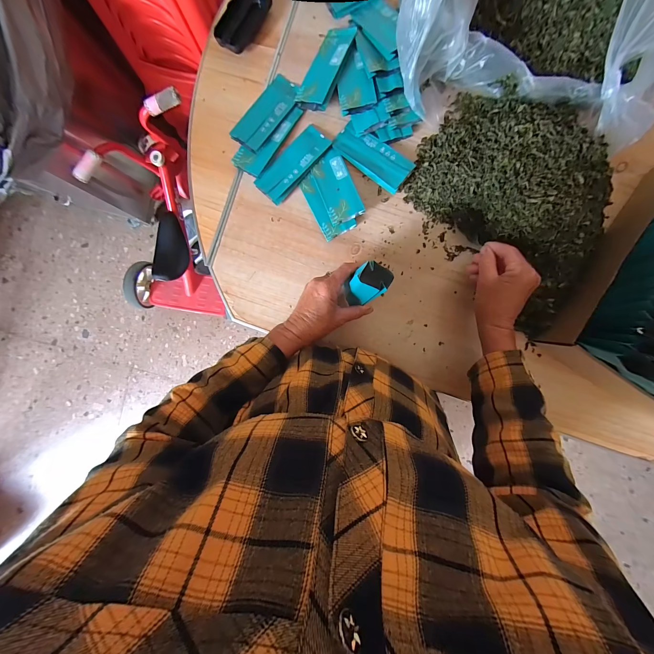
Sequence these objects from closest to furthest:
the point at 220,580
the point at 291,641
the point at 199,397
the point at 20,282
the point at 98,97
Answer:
the point at 291,641
the point at 220,580
the point at 199,397
the point at 98,97
the point at 20,282

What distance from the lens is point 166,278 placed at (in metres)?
0.926

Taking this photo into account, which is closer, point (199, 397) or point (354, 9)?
point (199, 397)

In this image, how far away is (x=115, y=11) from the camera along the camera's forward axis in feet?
2.292

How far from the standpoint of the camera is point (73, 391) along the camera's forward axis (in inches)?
48.33

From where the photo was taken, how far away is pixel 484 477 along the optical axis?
330 mm

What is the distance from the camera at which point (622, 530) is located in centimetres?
115.8

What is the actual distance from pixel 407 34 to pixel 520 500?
0.550m

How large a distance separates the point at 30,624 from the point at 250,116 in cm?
57.1

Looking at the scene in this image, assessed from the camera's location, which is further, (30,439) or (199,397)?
(30,439)

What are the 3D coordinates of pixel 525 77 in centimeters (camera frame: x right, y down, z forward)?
(29.1, -36.6, 40.5)

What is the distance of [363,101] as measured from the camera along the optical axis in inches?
16.81

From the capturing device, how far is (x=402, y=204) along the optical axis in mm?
451

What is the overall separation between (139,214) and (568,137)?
1302mm

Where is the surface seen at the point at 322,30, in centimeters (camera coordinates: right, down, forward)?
(-0.7, -48.7, 45.5)

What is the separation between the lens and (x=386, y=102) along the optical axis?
0.427 m

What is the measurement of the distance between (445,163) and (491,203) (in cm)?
9.6

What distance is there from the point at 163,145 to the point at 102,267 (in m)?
0.723

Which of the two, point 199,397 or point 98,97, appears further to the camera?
point 98,97

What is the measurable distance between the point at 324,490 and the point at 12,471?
6.364 ft

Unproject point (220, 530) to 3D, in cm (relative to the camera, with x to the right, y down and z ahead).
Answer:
(-5.8, 11.1, 15.2)

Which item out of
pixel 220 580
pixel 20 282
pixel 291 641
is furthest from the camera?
pixel 20 282

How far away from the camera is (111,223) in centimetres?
124.1
